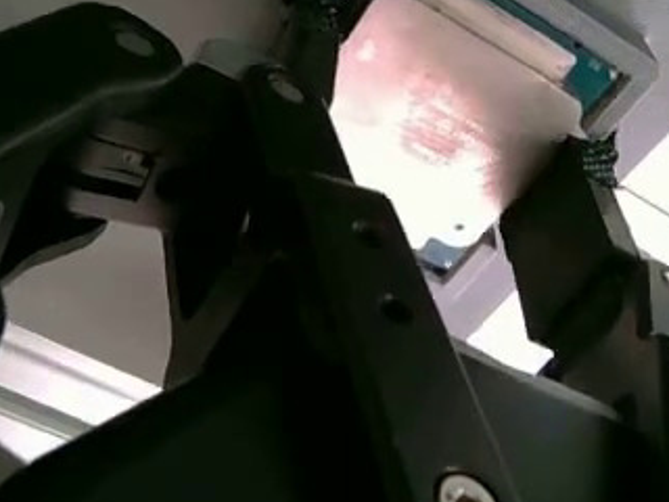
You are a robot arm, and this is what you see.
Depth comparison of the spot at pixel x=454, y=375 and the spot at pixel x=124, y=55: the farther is the spot at pixel x=124, y=55.
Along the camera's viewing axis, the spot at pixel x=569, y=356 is 0.122 m out.
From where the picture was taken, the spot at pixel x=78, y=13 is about 0.103 m away.
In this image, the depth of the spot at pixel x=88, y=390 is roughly 0.225 m.
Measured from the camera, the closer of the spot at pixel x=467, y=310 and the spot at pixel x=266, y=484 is the spot at pixel x=266, y=484.
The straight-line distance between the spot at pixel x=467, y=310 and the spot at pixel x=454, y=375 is 0.113 m.
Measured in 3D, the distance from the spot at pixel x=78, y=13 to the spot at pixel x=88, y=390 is 0.142 m.
